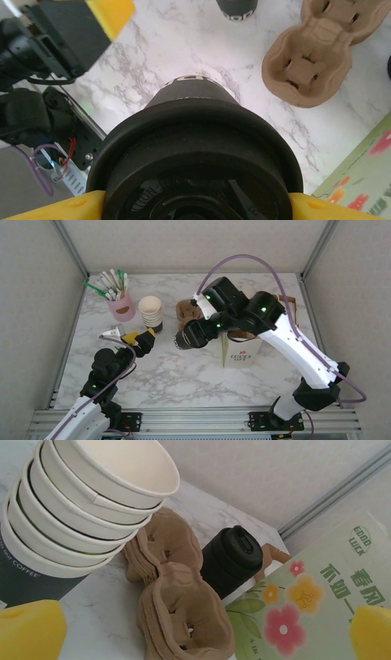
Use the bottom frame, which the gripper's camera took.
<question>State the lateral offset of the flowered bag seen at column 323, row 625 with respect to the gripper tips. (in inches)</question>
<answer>5.4 inches to the right</answer>
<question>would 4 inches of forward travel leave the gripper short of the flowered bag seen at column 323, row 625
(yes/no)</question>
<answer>Yes</answer>
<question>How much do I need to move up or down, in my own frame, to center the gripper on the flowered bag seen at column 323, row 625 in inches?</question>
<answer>7.8 inches down</answer>
